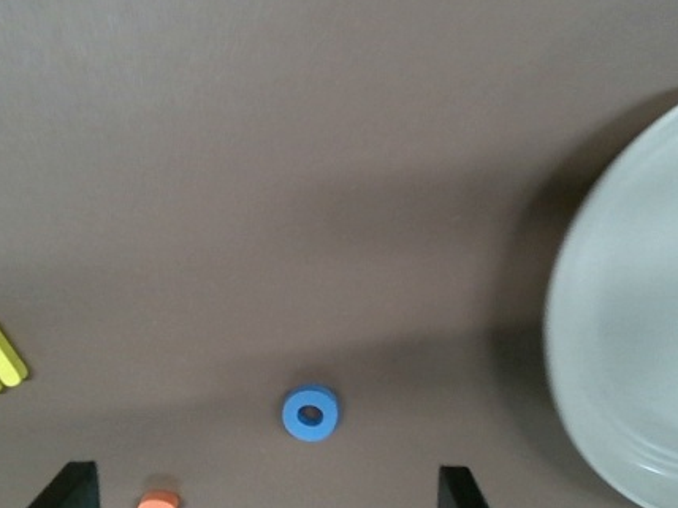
How much distance separates the camera from the spot at pixel <176, 254> (cm)? Round it. Answer in a sentence. The camera is 26 cm from the spot at pixel <176, 254>.
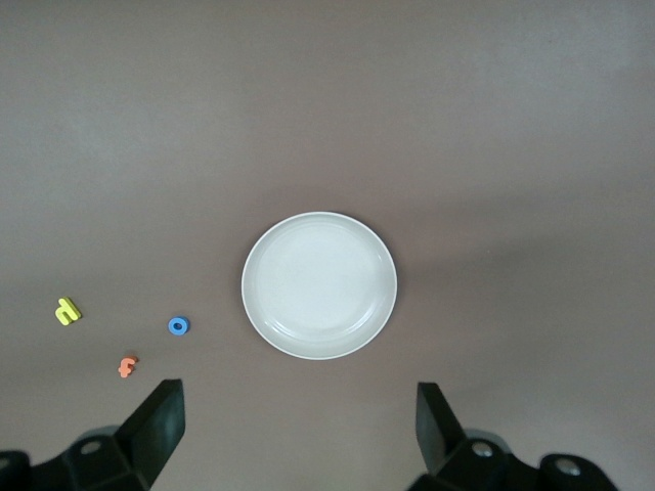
How much distance separates the camera from the spot at pixel <241, 112> (cm)? Round it. Answer in a sentence. The camera is 48 cm from the spot at pixel <241, 112>.
